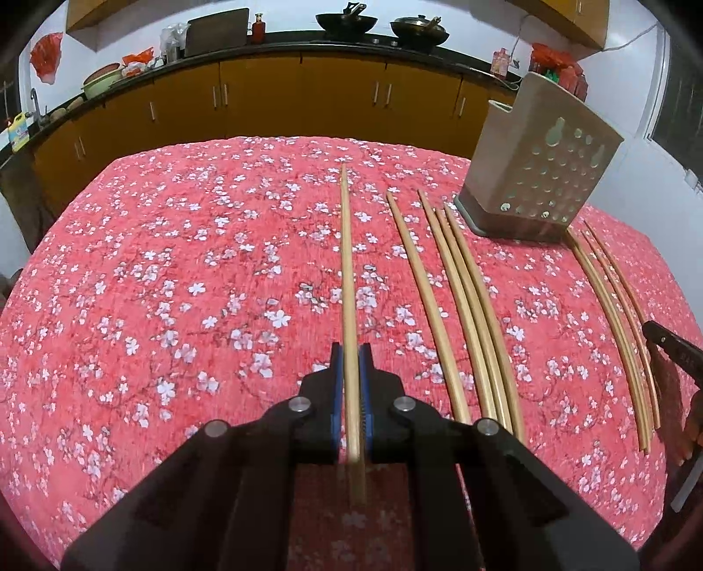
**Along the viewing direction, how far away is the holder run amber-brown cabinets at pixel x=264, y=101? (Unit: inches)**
Depth: 39.4 in.

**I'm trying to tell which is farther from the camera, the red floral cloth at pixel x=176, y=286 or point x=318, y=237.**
My answer is point x=318, y=237.

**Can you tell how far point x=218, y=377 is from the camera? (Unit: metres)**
Somewhere near 0.116 m.

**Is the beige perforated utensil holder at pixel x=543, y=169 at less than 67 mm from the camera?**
no

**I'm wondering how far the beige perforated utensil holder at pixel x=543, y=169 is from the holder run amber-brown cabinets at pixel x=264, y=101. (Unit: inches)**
It comes to 50.0 in.

